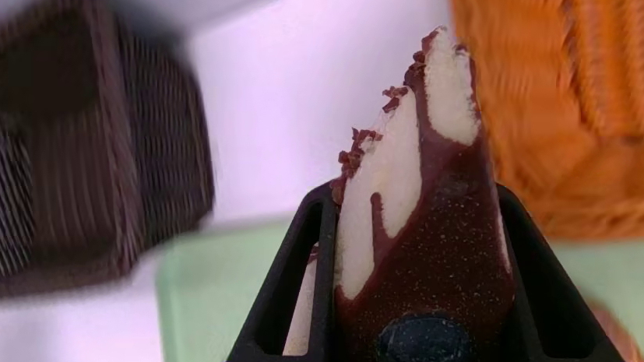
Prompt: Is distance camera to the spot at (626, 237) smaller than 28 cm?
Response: Yes

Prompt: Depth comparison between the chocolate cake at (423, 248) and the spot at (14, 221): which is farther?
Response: spot at (14, 221)

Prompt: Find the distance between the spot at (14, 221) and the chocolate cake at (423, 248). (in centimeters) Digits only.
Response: 53.6

